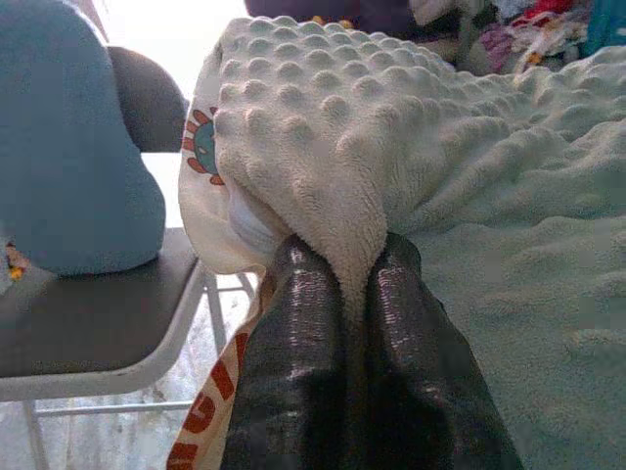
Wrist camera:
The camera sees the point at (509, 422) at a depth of 0.074 meters.
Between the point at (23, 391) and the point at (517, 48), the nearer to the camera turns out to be the point at (23, 391).
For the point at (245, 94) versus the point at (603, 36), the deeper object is the point at (603, 36).
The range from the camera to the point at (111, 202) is 0.649 meters.
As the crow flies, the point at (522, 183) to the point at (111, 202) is 0.663 meters.
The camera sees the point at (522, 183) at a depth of 0.118 meters.
